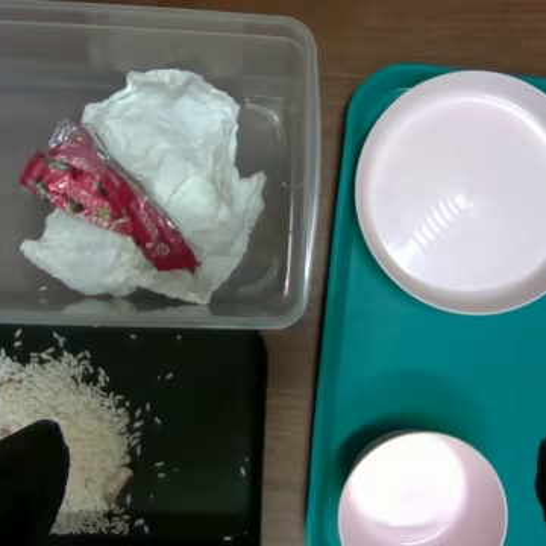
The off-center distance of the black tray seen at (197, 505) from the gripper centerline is 0.083 m left.
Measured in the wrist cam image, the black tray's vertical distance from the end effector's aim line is 0.258 m down.
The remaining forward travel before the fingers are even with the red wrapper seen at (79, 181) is 0.271 m.
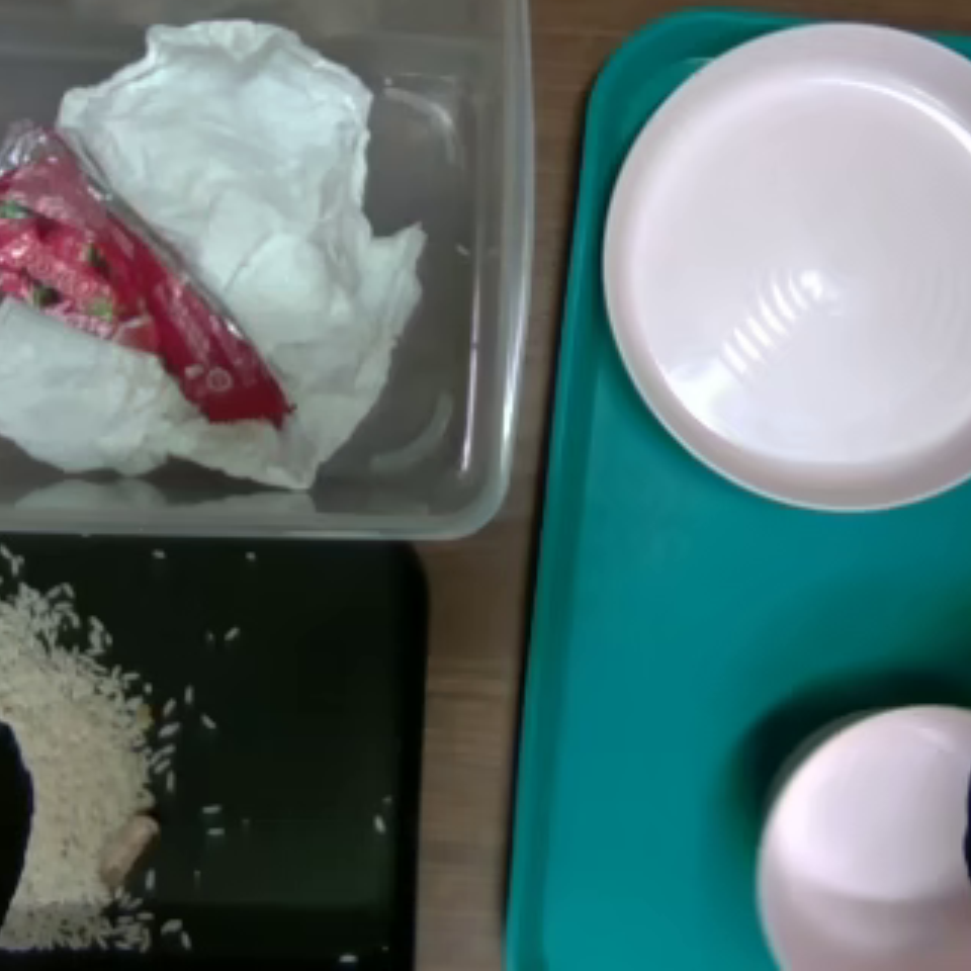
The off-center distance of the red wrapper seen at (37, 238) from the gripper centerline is 0.164 m left.
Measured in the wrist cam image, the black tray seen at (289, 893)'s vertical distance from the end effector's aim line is 0.259 m down.
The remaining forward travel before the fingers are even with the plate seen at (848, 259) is 0.312 m.
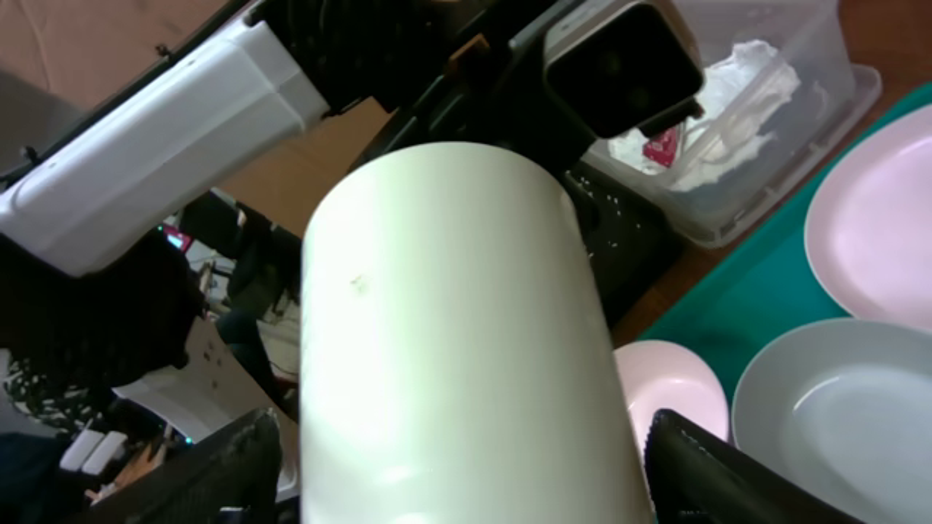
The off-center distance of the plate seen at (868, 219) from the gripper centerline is 0.283 m right.
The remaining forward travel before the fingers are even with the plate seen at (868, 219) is 0.240 m.
